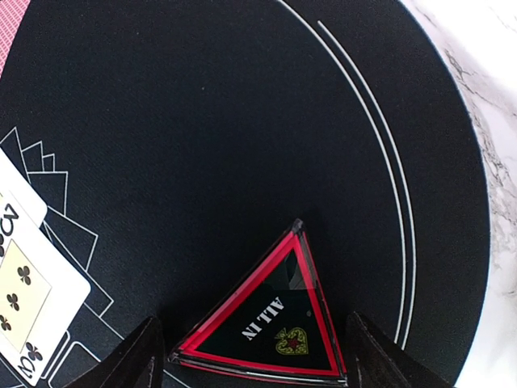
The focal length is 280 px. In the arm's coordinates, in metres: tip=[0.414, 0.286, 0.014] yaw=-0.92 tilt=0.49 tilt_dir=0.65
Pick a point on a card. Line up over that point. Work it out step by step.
Card: pixel (47, 306)
Going straight down, the gripper lands at: (254, 333)
Gap right in the picture ≈ -0.092 m
Gap up in the picture ≈ 0.002 m
Picture right, in the arm's axes = (cos(yaw), sin(yaw)) = (cos(-0.92), sin(-0.92)) = (0.606, -0.796)
Picture up, in the arm's axes = (-sin(yaw), cos(yaw)) = (0.796, 0.606)
Move = gap right * picture right + gap up * picture up = -0.092 * (0.606, -0.796) + 0.002 * (0.796, 0.606) = (-0.054, 0.074) m
Goal = tip + move = (0.414, 0.286) + (-0.054, 0.074) = (0.360, 0.360) m
Length of the move = sqrt((-0.054)^2 + 0.074^2) = 0.092 m
Lined up already (within 0.02 m)? 0.092 >= 0.02, so no
